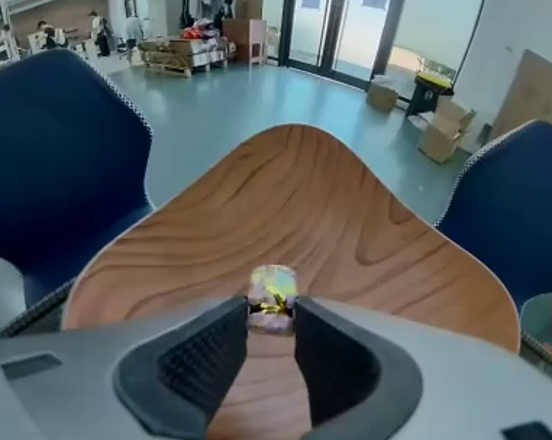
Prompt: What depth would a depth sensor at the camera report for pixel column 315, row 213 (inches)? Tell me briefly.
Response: Pixel column 315, row 213 sits 8.1 in from the camera.

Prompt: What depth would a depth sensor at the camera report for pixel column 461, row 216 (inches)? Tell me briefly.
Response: Pixel column 461, row 216 sits 17.6 in from the camera.

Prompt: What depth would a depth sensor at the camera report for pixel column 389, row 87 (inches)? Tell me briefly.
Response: Pixel column 389, row 87 sits 86.0 in from the camera.

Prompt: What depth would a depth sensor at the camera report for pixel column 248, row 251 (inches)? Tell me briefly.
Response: Pixel column 248, row 251 sits 7.6 in from the camera.

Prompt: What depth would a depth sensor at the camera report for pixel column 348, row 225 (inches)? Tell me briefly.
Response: Pixel column 348, row 225 sits 7.9 in from the camera.

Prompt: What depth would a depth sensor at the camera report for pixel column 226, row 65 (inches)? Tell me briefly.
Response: Pixel column 226, row 65 sits 113.3 in from the camera.

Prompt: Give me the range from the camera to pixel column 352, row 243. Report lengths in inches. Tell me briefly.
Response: The distance between the lens and pixel column 352, row 243 is 7.8 in.

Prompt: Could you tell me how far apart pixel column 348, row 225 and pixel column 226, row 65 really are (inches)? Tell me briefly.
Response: Pixel column 348, row 225 and pixel column 226, row 65 sit about 145.6 in from each other.

